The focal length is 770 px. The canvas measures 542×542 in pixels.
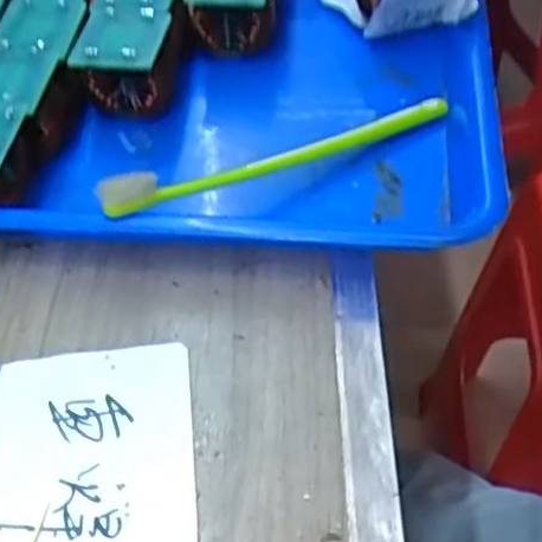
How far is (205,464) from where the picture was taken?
294 millimetres

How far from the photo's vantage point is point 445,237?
0.33m

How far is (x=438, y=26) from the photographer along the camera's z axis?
0.48 metres

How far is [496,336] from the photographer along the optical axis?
3.696 feet

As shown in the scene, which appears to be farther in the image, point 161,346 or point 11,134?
point 11,134

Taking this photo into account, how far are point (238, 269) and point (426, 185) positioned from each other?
0.10 m

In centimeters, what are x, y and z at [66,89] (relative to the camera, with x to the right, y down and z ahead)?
(-11.3, -10.0, 42.4)

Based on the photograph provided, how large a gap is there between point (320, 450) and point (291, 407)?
0.02 metres

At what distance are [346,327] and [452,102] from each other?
15.6 cm

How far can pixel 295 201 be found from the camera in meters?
0.38

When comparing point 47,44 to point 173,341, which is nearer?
point 173,341

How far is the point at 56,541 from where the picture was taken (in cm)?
27.5

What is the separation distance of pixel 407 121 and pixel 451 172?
0.04 m

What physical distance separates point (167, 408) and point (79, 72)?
0.690 feet

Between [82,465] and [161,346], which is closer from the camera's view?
[82,465]

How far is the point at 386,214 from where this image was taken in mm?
378

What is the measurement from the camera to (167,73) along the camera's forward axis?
1.457 feet

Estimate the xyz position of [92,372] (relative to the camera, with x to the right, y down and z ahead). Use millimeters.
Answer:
(-76, 43, 324)

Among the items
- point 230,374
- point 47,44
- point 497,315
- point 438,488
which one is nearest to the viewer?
point 230,374

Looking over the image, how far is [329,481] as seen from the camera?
0.937ft

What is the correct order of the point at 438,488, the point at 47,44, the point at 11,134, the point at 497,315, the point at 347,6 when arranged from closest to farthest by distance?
1. the point at 11,134
2. the point at 47,44
3. the point at 347,6
4. the point at 438,488
5. the point at 497,315

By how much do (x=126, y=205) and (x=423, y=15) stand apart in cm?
25.0

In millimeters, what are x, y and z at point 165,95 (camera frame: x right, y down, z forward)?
(-61, -101, 443)
